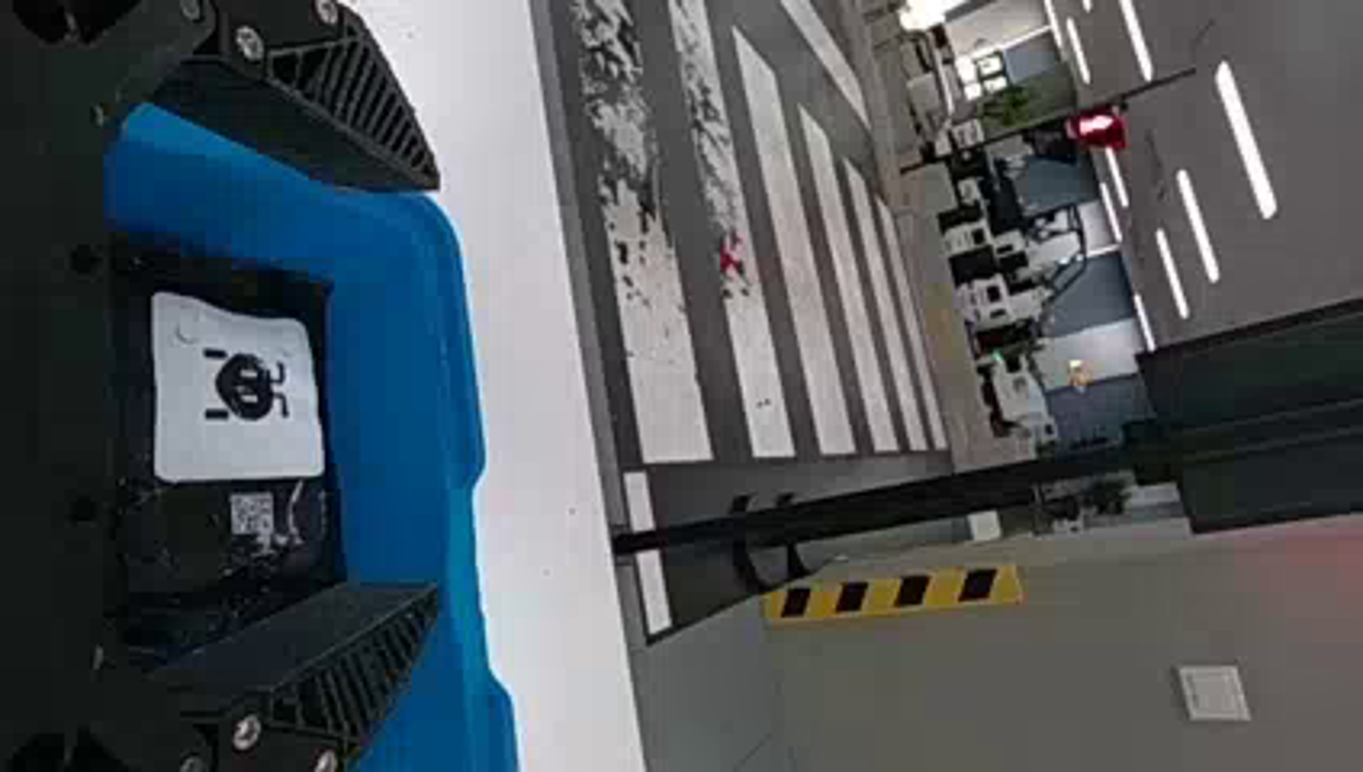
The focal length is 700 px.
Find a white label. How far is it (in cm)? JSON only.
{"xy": [239, 422], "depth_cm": 24.5}
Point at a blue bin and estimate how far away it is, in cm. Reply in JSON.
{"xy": [200, 197], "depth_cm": 24.1}
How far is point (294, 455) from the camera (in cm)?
25.8
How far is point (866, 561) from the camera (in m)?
2.515
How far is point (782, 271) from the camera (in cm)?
335.7
